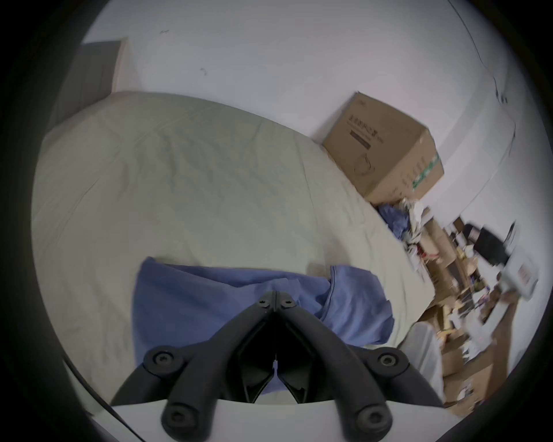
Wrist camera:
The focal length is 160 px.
(1) How far away from the viewer does pixel (365, 337) sit? Tell me briefly.
Solution: 198 mm, roughly.
(2) Verify: pixel (296, 116) has smaller depth from the camera than pixel (396, 233). (Y/N)
Solution: N
(3) What's the depth of pixel (257, 146) in this frame? Answer in a sentence.
Solution: I'd say 521 mm.
(4) Estimate how far from the lens pixel (200, 224) is. Tell me briefly.
Solution: 242 mm from the camera.
